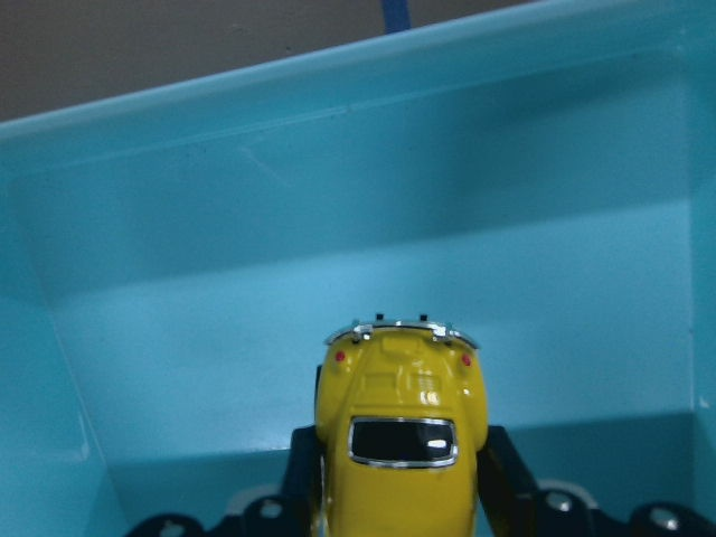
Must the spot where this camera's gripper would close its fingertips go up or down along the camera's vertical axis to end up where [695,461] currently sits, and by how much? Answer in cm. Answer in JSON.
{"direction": "down", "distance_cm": 3.1}

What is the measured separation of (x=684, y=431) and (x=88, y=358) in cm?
28.8

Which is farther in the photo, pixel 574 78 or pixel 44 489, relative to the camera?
pixel 44 489

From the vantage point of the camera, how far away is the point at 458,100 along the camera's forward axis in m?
0.205

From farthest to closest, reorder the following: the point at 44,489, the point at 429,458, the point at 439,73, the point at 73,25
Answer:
the point at 44,489 > the point at 73,25 > the point at 439,73 > the point at 429,458

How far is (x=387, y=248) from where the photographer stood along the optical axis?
22.6 centimetres

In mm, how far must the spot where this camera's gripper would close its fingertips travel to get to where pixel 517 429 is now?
106

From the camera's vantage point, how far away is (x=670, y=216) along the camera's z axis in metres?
0.208

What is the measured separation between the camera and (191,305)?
0.815 ft

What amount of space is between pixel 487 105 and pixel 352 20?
6.3 centimetres

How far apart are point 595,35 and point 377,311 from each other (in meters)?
0.137

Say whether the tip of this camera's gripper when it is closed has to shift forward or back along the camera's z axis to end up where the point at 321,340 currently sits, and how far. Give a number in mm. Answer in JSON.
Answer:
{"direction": "forward", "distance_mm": 84}

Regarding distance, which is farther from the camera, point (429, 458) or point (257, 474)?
point (257, 474)

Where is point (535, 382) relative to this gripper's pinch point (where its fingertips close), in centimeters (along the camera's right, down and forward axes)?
(6.7, -0.6, 7.6)

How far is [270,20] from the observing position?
0.209 metres

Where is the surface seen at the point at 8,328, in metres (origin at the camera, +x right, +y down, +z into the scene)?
(-0.162, 0.028, 0.239)

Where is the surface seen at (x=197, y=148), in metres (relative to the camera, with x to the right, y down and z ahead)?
(-0.070, -0.052, 0.225)

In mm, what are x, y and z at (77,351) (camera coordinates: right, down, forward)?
(-144, 42, 264)

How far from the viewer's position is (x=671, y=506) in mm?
104

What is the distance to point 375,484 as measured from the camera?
5.03 inches

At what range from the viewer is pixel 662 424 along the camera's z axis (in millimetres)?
235

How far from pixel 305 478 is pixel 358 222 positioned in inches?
4.80

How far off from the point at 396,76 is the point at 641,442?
19.6 cm

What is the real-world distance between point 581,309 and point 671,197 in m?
0.057

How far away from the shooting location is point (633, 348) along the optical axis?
0.741ft

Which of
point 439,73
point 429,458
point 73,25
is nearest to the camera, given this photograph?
point 429,458
